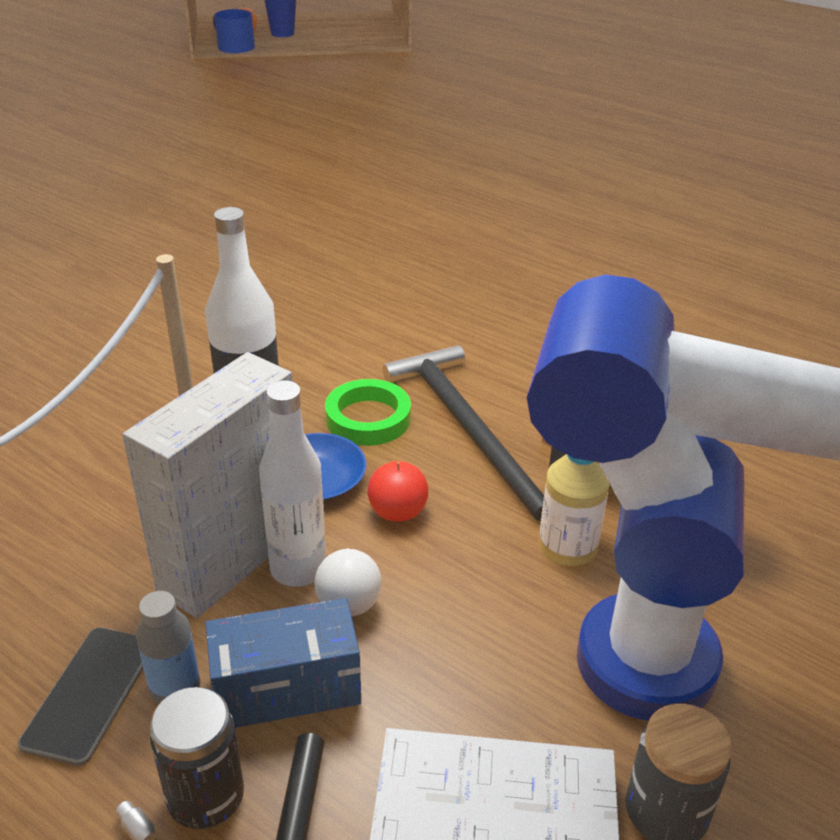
Estimate, in the real 3D scene, the distance from the box @ column 205, row 482 to the jar @ column 196, row 758.
[1] 41 centimetres
[2] 64 centimetres
[3] 26 centimetres
-> [3] 26 centimetres
Report the depth difference of the surface at column 489, row 313 with respect to the surface at column 114, row 832.
[1] 64 centimetres
[2] 148 centimetres
[3] 98 centimetres
[4] 43 centimetres
-> [1] 64 centimetres
Which is further into the scene, the jar @ column 196, row 758 or the box @ column 205, row 482?
[1] the box
[2] the jar
-> [1] the box
Nearer to camera: the surface at column 500, row 339, or the bottle @ column 291, row 492?
[1] the surface at column 500, row 339
[2] the bottle @ column 291, row 492
-> [2] the bottle @ column 291, row 492
